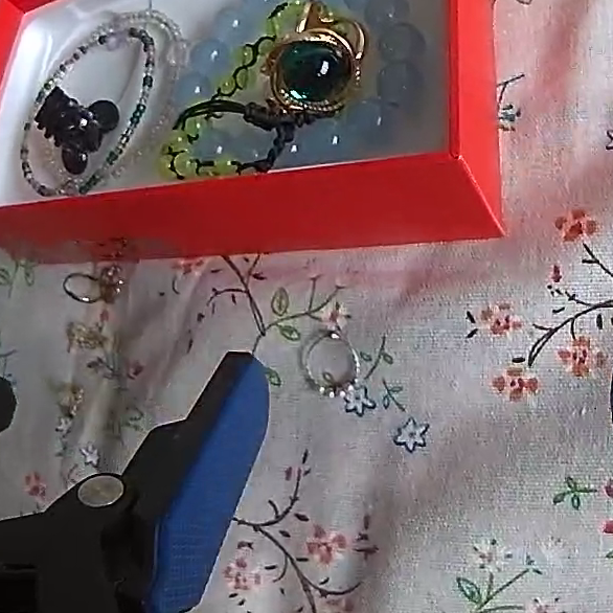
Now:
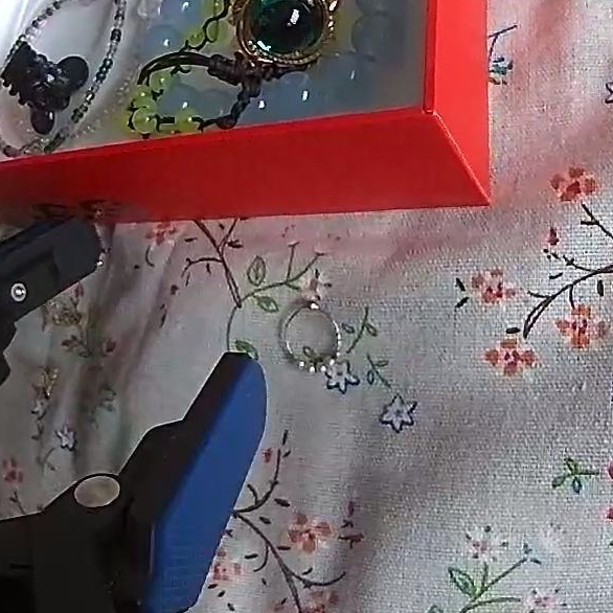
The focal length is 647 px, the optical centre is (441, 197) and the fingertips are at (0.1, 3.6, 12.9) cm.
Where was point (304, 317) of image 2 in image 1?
[324, 346]
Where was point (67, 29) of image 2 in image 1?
[95, 74]
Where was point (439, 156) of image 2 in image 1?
[459, 196]
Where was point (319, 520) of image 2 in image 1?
[336, 533]
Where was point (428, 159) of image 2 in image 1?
[447, 199]
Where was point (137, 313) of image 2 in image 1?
[164, 338]
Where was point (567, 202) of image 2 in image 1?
[570, 242]
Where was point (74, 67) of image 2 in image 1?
[105, 111]
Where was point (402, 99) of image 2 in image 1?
[427, 145]
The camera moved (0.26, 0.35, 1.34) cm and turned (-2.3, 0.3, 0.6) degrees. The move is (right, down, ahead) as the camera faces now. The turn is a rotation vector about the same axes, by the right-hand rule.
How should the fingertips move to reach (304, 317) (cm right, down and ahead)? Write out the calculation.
Match in image 1: (324, 346)
Lens distortion: small
Corrected for the turn = (324, 346) rotated by (2.3, -0.3, -0.6) degrees = (323, 320)
Parallax in x = 323 - 304 = 19 px
Pixels from centre = 323 - 441 = -118 px
Depth = (focal length · move right - pixels from centre · move ahead) / parallax = (647 · 0.26 - (-118) · 1.34) / 19 = (168.22 - (-158.12)) / 19 = 326.34 / 19 = 17.2 cm
Right of the camera ≈ -3.8 cm
Down from the camera ≈ 3.3 cm
Offset = (right, down, depth) - fingertips = (-3.8, 3.3, 17.2) - (0.1, 3.6, 12.9) = (-3.9, -0.3, 4.3) cm
Between the fingers? no
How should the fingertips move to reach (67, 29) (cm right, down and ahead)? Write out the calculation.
Match in image 1: (95, 74)
Lens distortion: too large to triangulate
Estimated depth ≈ 18.0 cm
Right of the camera ≈ -12.2 cm
Down from the camera ≈ -5.5 cm
Offset = (right, down, depth) - fingertips = (-12.2, -5.5, 18.0) - (0.1, 3.6, 12.9) = (-12.3, -9.1, 5.1) cm
Between the fingers? no
